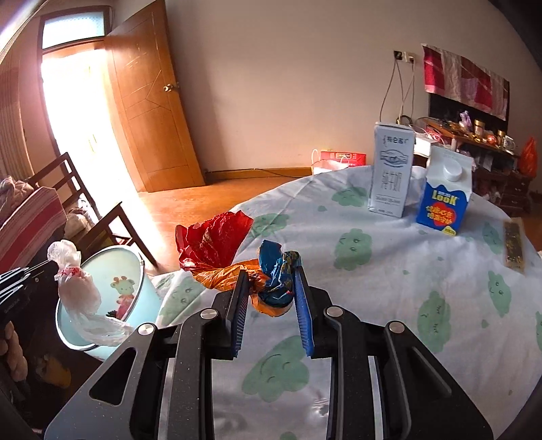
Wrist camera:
Query: I want to know how far the spot at pixel (248, 173) is from the camera. In metres, please. Answer in JSON.
Result: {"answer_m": 1.823}
Query: depth of the spot at pixel (373, 109)
In metres, please. Answer in JSON.
Result: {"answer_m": 1.233}
Query: the depth at the spot at pixel (397, 92), in metres? Answer in JSON.
Result: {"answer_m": 1.075}
